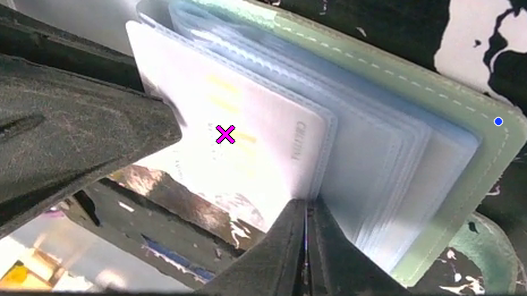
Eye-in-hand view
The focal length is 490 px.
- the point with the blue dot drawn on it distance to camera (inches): 3.8
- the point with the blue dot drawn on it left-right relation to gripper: right
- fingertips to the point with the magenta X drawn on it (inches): 1.3
